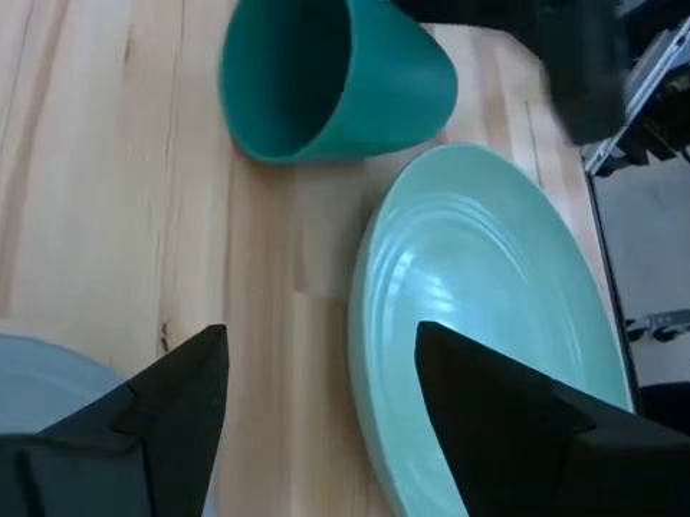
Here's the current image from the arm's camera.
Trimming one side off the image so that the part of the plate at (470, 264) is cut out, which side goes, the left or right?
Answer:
right
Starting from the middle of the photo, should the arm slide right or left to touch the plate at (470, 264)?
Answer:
right
